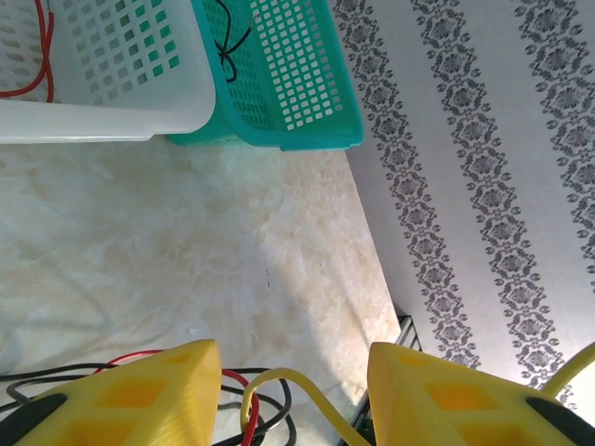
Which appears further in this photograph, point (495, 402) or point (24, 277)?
point (24, 277)

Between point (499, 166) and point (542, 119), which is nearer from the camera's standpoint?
point (542, 119)

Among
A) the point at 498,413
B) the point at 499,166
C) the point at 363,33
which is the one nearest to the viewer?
the point at 498,413

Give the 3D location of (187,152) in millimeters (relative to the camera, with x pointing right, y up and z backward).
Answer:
(-101, 71, -354)

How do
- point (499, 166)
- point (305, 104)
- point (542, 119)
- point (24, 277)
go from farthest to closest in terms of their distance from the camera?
point (499, 166), point (542, 119), point (305, 104), point (24, 277)

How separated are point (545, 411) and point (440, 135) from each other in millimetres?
653

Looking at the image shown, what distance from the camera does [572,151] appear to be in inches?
21.78

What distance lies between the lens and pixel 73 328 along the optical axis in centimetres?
23.7

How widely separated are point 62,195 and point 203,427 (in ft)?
0.756

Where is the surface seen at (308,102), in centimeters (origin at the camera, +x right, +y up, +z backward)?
(2.2, 16.0, -47.4)

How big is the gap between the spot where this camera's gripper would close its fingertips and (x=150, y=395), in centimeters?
3.6

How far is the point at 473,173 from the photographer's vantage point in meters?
0.630

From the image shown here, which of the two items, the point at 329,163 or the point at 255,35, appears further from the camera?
the point at 329,163

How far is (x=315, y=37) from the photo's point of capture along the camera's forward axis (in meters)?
0.459

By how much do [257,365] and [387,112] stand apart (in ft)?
1.705

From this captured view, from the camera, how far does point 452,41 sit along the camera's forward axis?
0.603 m

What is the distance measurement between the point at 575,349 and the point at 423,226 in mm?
321

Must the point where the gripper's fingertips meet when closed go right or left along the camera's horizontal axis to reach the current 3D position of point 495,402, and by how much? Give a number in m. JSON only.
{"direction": "right", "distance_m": 0.035}

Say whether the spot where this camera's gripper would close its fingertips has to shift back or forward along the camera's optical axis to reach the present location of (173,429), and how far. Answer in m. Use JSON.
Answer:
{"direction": "back", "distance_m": 0.033}

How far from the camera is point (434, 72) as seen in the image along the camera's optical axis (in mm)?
627

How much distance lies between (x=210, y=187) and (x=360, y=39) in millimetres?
485

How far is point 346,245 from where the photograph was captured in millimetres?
586

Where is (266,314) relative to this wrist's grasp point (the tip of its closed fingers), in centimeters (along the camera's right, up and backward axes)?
(-2.8, -6.1, -29.9)

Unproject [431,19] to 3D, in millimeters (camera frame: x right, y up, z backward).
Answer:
(237, 350, -611)

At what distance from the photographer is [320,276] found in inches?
19.67

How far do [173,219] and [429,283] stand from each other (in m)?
0.551

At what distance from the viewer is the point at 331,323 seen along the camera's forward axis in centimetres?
49.4
